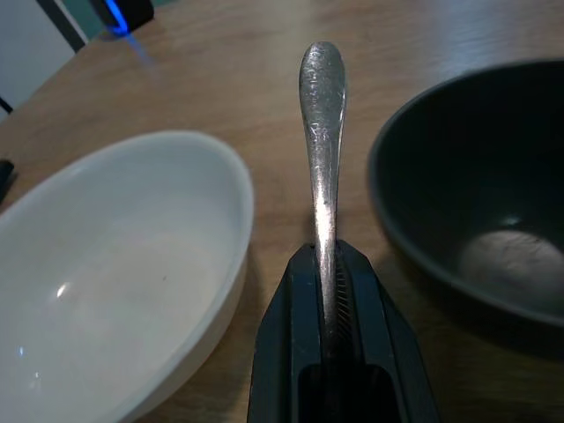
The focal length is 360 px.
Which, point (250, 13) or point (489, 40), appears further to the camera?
point (250, 13)

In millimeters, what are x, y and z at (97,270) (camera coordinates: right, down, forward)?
(-96, 34, 186)

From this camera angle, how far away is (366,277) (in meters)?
0.084

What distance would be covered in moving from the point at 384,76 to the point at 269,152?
3.56 inches

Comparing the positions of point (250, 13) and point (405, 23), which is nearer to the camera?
point (405, 23)

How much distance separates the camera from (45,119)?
413 mm

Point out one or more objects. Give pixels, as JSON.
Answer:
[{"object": "small black bowl", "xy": [476, 185]}]

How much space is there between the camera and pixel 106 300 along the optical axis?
177mm

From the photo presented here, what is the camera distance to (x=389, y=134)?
11.1 cm

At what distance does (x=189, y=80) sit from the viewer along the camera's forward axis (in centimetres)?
34.6

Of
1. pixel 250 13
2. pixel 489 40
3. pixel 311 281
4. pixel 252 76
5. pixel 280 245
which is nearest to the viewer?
pixel 311 281

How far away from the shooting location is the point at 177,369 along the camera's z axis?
9.3 centimetres

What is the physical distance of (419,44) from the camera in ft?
0.804

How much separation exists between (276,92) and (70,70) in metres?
0.401

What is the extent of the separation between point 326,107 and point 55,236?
0.491 ft

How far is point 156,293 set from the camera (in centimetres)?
17.2

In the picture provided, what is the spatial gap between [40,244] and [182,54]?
302 millimetres

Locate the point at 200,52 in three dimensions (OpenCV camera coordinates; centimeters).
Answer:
(-9.0, -17.0, 39.5)
